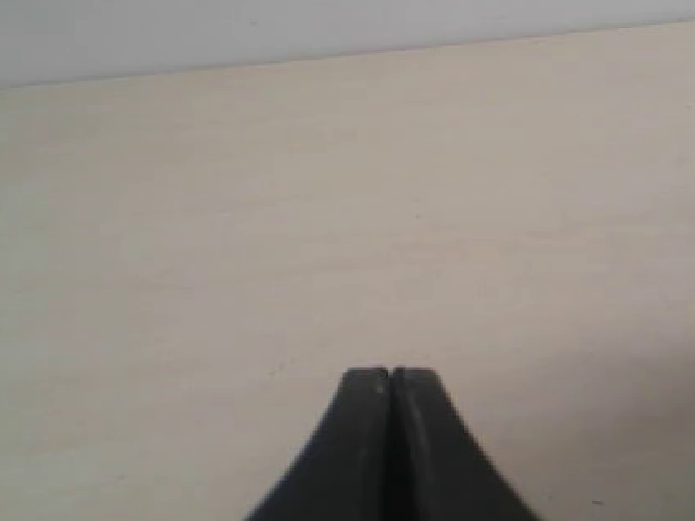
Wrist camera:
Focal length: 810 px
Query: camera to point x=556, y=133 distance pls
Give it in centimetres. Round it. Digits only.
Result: 54
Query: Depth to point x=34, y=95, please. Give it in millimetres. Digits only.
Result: 650
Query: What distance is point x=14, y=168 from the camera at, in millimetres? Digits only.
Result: 561
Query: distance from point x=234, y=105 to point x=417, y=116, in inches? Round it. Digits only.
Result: 5
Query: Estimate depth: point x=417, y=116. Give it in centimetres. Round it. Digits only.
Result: 57
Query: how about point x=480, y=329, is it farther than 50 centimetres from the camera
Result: no
